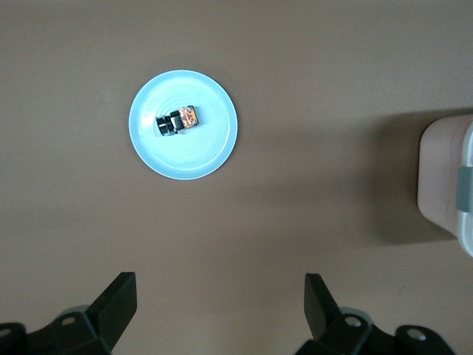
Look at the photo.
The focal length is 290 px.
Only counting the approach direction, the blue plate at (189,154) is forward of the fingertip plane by thirty-five centimetres.
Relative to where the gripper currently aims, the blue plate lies eight centimetres to the left and eight centimetres up.
